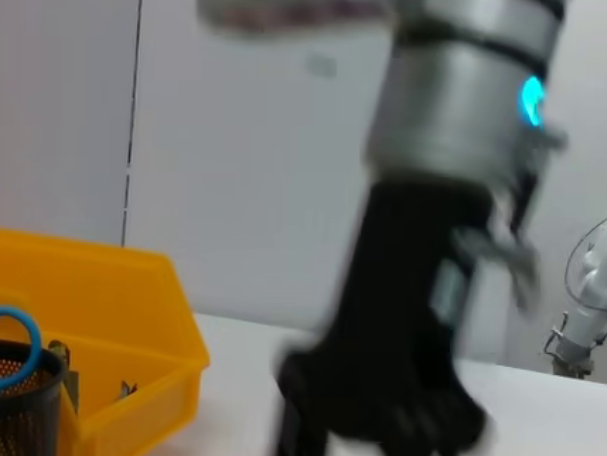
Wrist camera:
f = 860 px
**What's the spatial distance between the spot at [64, 224] and the spot at [217, 288] (inches)? Round it. Number only.**
7

**Nearer to camera: the spot at [354, 177], or the spot at [570, 145]?**
spot at [354, 177]

**What's the range from the camera to the yellow bin seen at [102, 308] (inches)? Round it. Number only.**
21

